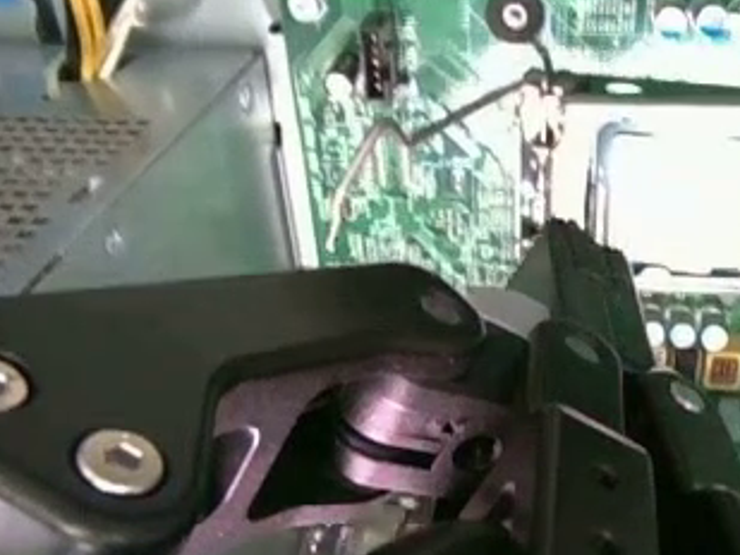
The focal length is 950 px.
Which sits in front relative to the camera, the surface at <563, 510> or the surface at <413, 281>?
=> The surface at <563, 510>
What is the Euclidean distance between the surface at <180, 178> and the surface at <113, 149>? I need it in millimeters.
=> 13 mm
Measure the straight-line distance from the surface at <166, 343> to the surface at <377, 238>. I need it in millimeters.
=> 145 mm
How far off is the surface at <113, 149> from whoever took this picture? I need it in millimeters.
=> 183 mm
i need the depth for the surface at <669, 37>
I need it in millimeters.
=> 187 mm
